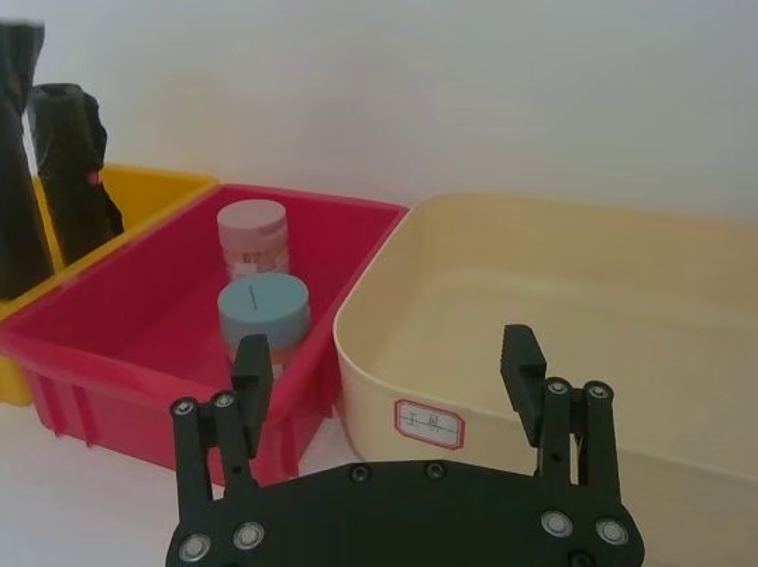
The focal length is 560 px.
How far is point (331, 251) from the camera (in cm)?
46.5
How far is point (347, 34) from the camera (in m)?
0.480
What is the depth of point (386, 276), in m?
0.373
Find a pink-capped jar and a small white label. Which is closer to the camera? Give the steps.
Pink-capped jar: at (254, 235), depth ≈ 38.6 cm
Small white label: at (423, 422), depth ≈ 24.5 cm
Comparison: 24.5 < 38.6
Closer: small white label
